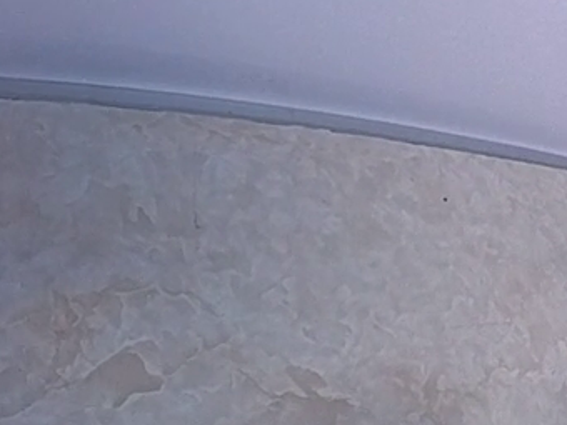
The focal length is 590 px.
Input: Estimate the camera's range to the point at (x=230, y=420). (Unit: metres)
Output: About 0.318 metres
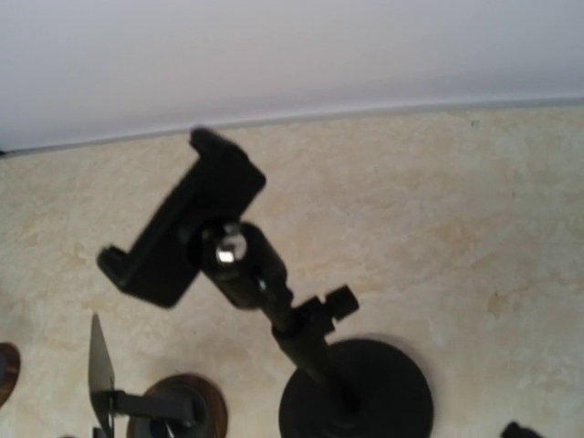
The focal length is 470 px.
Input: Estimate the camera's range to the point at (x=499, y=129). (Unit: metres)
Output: About 0.453 metres
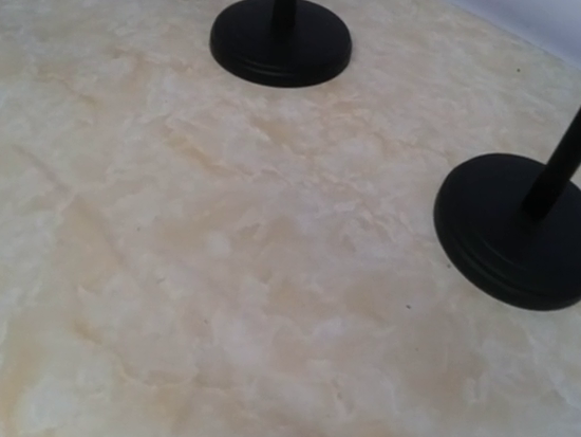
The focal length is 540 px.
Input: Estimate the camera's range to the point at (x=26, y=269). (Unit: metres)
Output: About 0.272 metres
